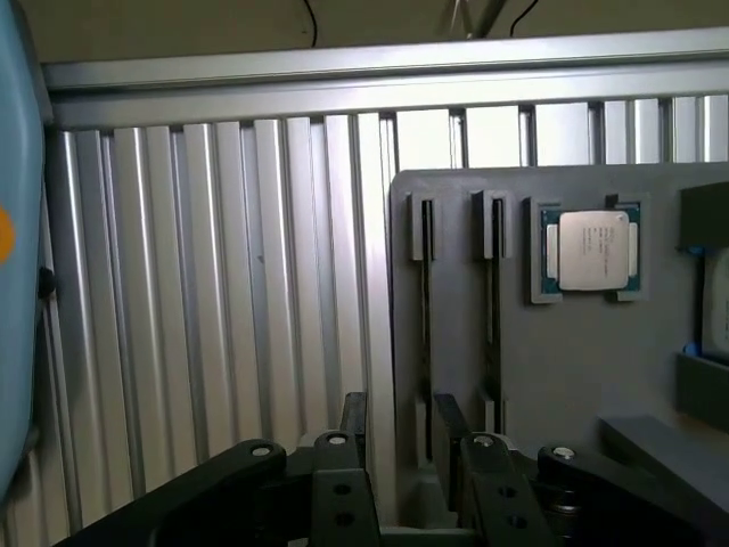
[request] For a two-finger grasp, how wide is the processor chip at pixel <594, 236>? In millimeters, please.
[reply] I'd estimate 38 millimeters.
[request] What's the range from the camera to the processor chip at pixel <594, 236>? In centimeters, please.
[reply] About 23.7 centimeters.
